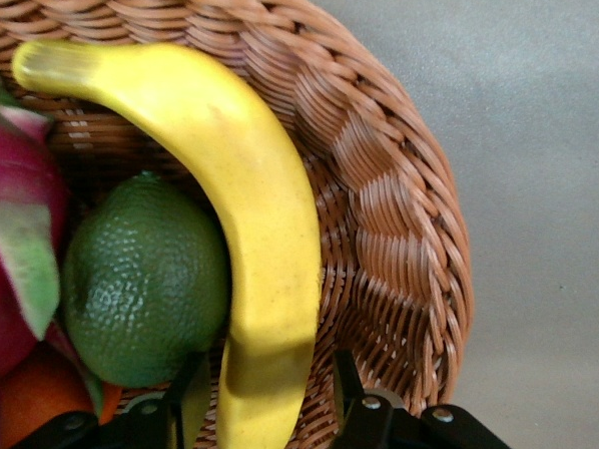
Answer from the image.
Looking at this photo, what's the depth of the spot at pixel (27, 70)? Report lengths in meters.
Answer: Close to 0.13 meters.
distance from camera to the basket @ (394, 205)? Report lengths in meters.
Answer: The camera is 0.14 meters from the basket @ (394, 205).
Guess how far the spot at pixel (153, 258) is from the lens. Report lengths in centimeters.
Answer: It's roughly 13 centimeters from the lens.
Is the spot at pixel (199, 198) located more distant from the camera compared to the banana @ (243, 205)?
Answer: Yes
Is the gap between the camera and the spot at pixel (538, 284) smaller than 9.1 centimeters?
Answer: No
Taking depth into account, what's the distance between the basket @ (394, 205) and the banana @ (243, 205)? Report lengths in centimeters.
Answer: Roughly 5 centimeters.
